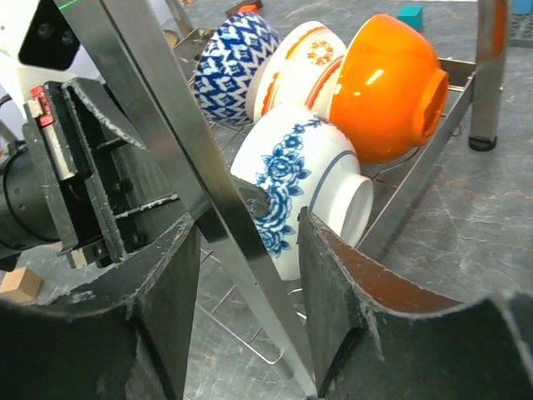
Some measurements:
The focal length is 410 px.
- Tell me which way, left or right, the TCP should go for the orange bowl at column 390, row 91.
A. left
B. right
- B.
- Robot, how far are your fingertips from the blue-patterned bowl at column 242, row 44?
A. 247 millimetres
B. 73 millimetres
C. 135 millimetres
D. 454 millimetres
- A.
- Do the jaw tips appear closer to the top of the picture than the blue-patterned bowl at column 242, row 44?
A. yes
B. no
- B.
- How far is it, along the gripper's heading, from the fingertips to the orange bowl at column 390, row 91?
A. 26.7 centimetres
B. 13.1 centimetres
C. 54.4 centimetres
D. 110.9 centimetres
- B.
